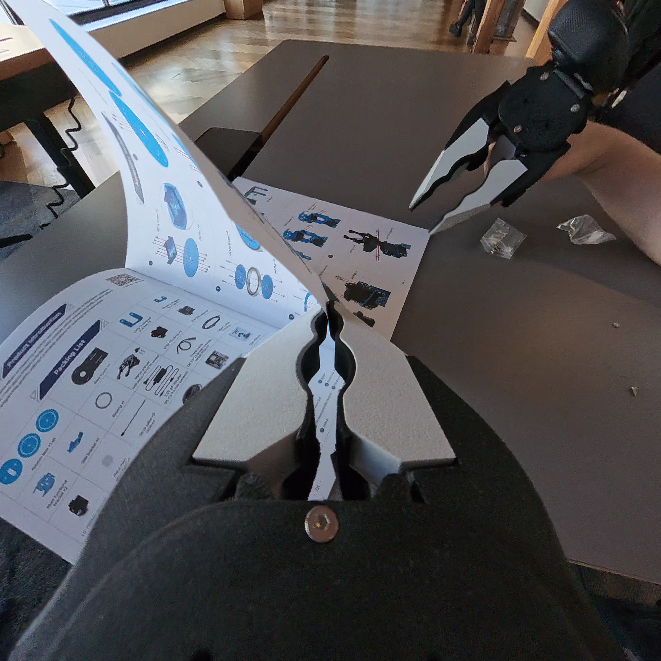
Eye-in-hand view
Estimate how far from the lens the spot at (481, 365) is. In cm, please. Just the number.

24.2

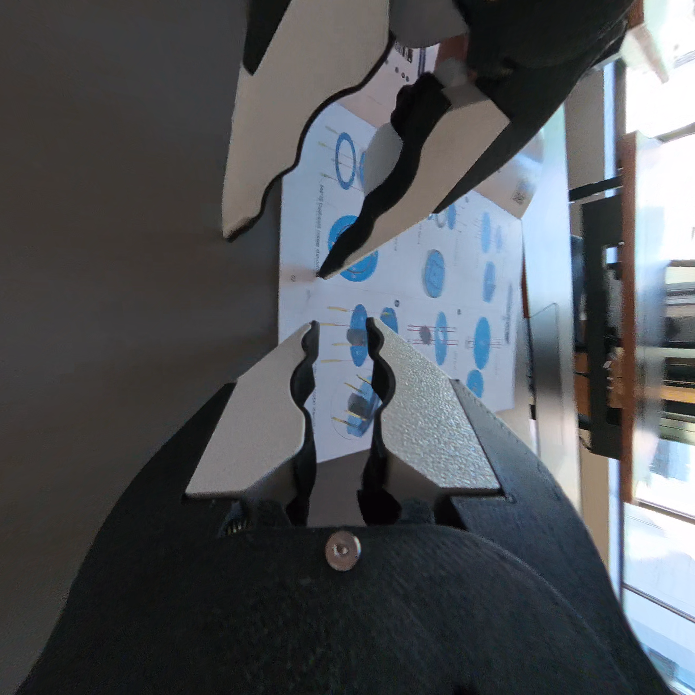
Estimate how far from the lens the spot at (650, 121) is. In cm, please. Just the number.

222.5

